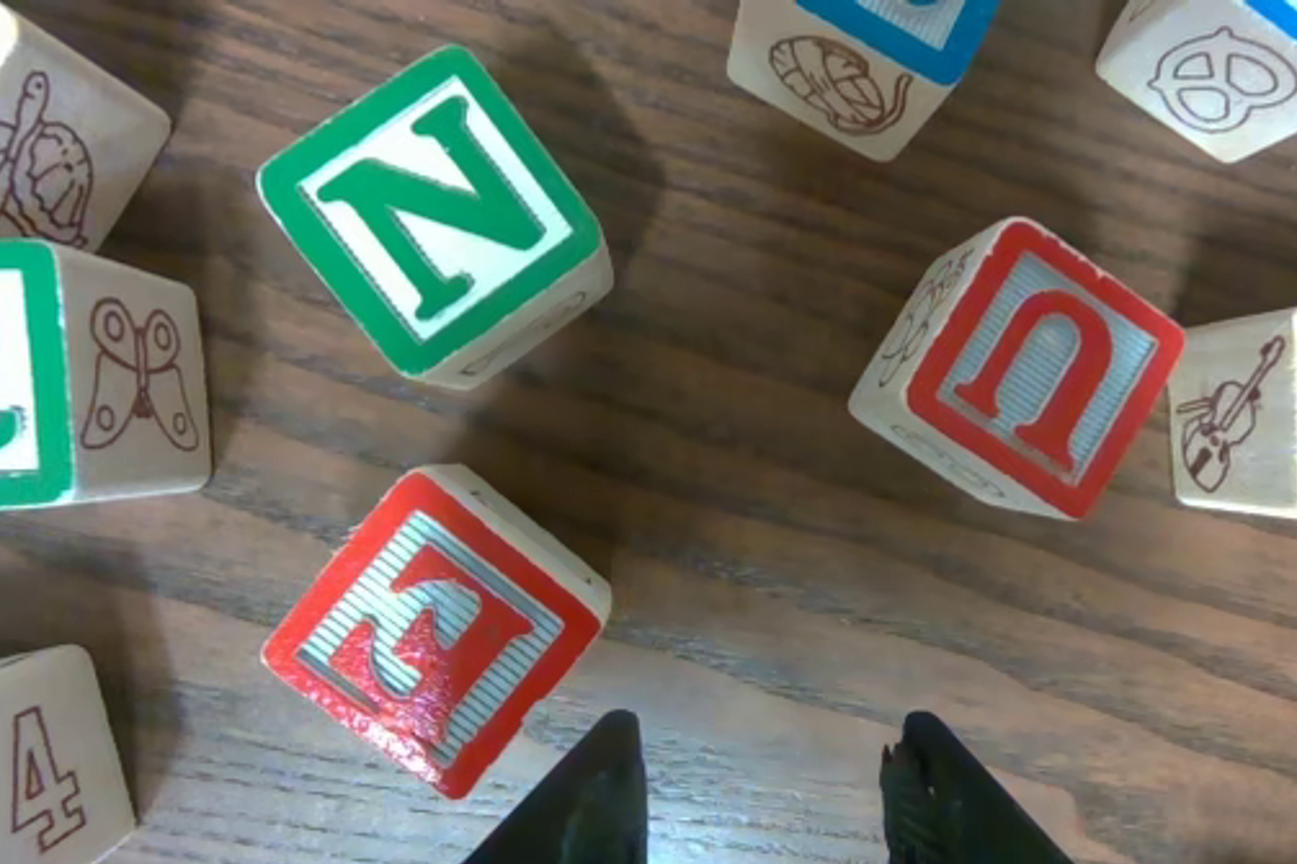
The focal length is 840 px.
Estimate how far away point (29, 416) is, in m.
0.09
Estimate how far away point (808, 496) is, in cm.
13.5
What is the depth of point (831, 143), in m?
0.13
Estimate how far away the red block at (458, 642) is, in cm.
9.7
